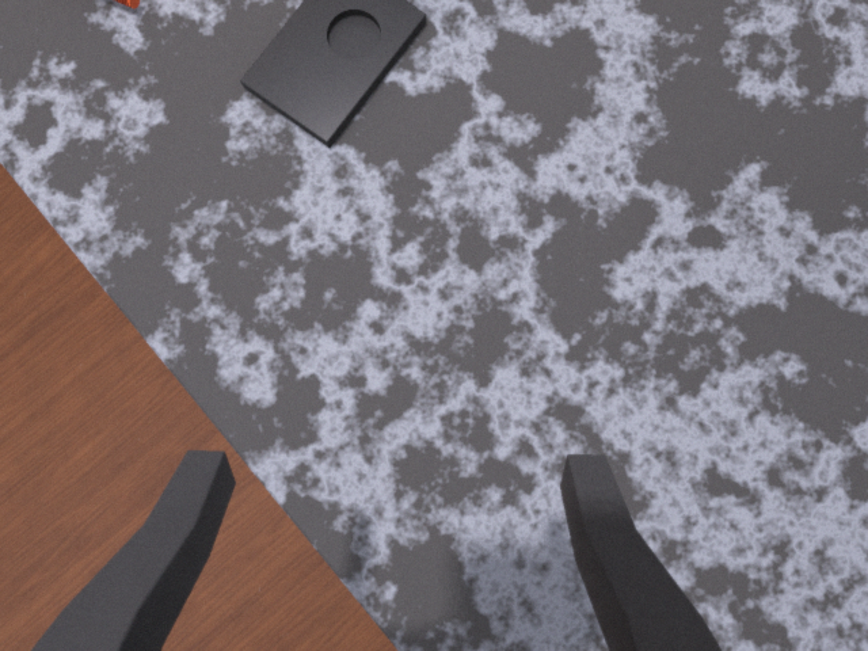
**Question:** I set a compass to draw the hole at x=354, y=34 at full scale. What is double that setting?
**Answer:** 3cm

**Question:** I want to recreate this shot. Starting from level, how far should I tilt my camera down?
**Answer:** 84°

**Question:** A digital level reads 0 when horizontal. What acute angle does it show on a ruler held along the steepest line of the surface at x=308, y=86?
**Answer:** 0°

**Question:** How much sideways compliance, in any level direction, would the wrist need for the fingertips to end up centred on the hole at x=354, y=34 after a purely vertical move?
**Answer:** 23cm

